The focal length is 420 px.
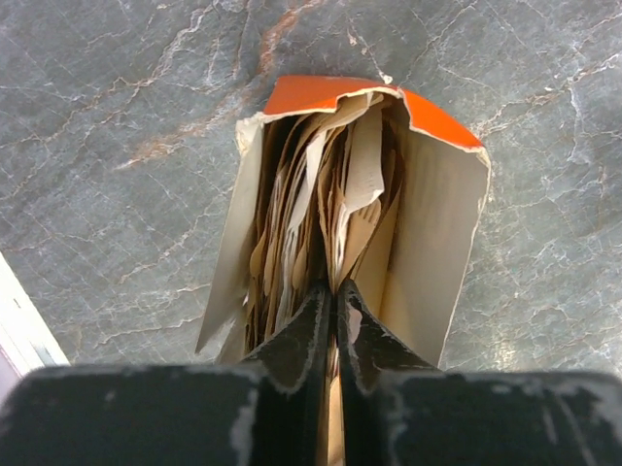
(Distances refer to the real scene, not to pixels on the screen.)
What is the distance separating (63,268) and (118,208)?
0.174 feet

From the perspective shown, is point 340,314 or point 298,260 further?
point 298,260

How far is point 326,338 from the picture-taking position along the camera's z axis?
9.6 centimetres

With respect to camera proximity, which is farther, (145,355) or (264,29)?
(145,355)

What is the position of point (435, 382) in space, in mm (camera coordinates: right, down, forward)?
(10, 12, 33)

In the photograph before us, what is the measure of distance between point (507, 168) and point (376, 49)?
97 mm

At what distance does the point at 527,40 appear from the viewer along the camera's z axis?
7.93 inches

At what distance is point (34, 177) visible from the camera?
0.761ft

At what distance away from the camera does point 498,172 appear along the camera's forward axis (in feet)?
0.747

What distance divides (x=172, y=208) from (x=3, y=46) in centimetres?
10.6

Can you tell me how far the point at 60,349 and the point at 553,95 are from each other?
32.7cm

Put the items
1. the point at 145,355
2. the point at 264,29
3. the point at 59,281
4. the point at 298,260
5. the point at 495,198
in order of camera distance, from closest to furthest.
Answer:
the point at 298,260
the point at 264,29
the point at 495,198
the point at 59,281
the point at 145,355

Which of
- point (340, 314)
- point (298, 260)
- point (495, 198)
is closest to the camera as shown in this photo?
point (340, 314)

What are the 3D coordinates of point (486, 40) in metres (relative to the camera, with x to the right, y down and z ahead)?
(0.087, -0.096, 0.202)

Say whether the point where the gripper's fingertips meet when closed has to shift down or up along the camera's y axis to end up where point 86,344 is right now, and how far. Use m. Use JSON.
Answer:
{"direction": "down", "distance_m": 0.051}

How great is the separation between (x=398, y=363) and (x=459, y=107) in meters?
0.176

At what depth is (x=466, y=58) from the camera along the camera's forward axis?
0.205 meters

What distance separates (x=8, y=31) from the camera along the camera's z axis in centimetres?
20.5

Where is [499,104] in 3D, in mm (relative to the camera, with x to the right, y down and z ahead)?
(99, -68, 214)

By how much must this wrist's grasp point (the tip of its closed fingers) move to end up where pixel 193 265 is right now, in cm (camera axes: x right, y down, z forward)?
(-7.7, 0.0, 10.3)

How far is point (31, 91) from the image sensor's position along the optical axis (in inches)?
8.47

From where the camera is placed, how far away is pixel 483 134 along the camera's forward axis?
22.0 cm

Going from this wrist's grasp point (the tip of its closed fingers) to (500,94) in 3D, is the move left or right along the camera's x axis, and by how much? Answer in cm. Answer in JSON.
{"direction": "right", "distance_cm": 9.0}

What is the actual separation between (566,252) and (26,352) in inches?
14.30

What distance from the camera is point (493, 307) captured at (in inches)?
10.33

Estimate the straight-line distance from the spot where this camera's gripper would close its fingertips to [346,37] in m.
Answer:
0.126

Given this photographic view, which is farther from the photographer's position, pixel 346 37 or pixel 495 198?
pixel 495 198
